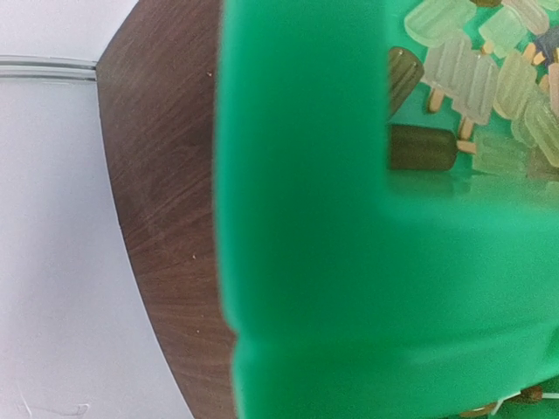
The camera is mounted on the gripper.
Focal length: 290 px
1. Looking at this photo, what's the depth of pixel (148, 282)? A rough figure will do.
Its depth is about 33 centimetres.
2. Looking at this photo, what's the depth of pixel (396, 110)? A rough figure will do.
Its depth is about 9 centimetres.
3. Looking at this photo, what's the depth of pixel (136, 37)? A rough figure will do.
Its depth is about 28 centimetres.
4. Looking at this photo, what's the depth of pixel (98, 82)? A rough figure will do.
Its depth is about 36 centimetres.
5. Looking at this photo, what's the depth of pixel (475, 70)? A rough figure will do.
Its depth is about 9 centimetres.
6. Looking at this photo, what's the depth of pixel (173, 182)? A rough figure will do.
Its depth is about 27 centimetres.
